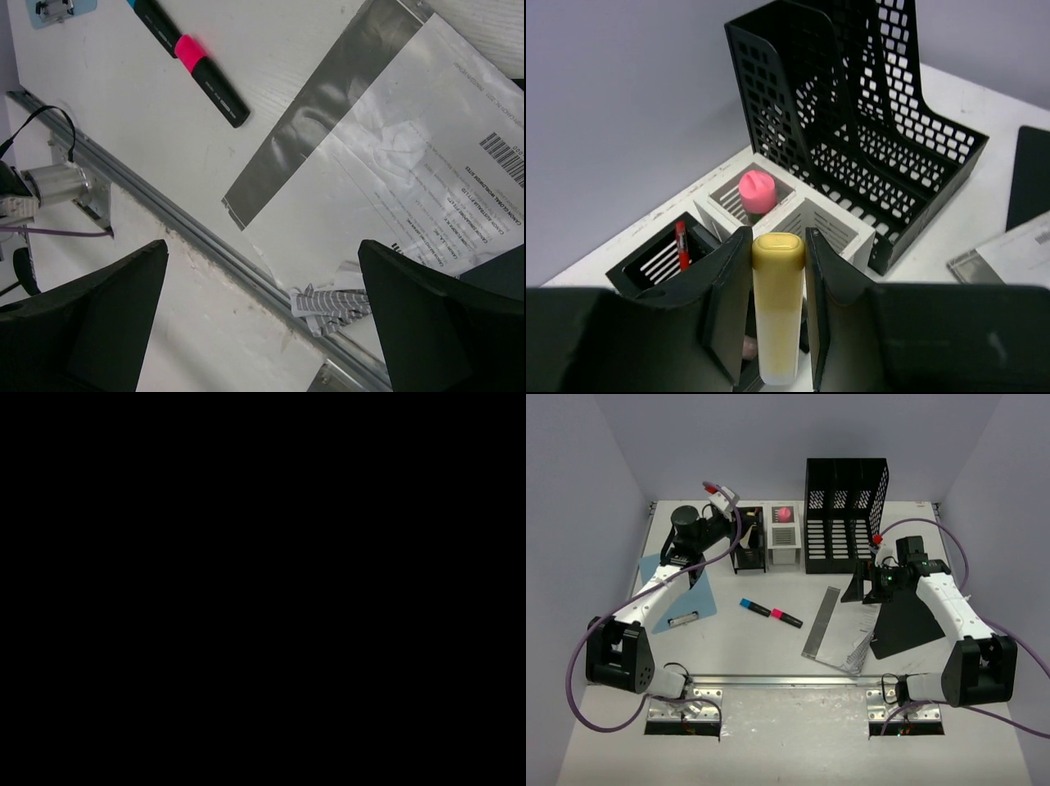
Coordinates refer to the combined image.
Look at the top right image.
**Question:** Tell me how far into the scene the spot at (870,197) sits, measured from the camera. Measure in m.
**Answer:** 0.516 metres from the camera.

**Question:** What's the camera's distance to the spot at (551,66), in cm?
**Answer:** 34.0 centimetres.

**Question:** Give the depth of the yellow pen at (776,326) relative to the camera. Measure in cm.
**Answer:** 15.3 centimetres, roughly.

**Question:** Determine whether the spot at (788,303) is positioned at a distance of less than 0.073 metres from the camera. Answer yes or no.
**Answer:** No

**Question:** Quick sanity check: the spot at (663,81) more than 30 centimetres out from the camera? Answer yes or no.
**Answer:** Yes

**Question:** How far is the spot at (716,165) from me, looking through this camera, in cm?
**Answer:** Looks like 59.2 centimetres.

